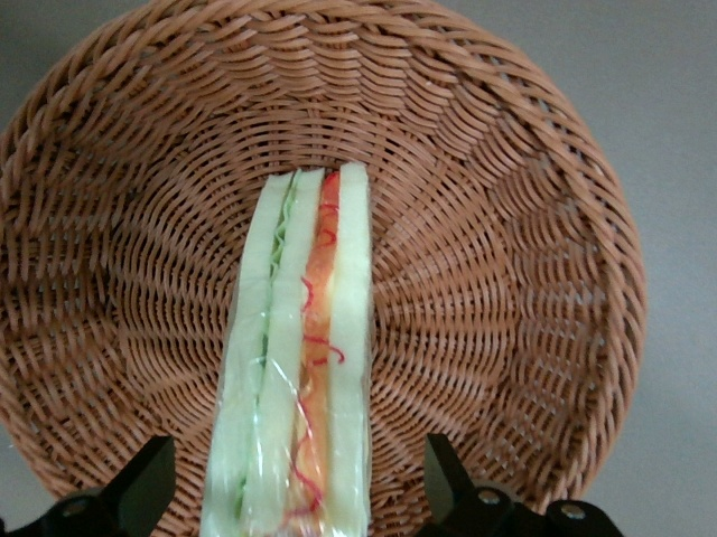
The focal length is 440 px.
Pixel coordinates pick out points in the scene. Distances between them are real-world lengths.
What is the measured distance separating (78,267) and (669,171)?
11.90 inches

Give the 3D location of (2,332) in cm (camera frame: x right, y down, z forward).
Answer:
(-16.3, 2.7, 19.7)

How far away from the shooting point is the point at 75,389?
0.737ft

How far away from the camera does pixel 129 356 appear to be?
24.0cm

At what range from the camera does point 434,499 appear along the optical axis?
125 millimetres

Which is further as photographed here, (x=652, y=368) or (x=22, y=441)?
(x=652, y=368)

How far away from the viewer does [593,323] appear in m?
0.188

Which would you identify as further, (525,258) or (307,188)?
(525,258)

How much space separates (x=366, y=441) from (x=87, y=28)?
236 mm

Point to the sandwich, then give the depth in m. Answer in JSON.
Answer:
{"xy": [301, 359], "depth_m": 0.142}

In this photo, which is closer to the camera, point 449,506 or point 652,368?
point 449,506

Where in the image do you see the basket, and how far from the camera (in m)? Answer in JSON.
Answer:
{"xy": [527, 223], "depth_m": 0.200}

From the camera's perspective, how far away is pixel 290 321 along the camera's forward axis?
14.7 centimetres

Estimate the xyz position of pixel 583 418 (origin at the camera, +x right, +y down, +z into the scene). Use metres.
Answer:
(0.099, 0.065, 0.193)

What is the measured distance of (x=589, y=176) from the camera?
0.541 ft

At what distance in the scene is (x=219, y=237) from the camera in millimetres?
222

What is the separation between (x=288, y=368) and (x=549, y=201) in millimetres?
126

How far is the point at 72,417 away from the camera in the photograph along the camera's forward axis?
22.1 cm

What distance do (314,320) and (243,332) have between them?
2.4cm
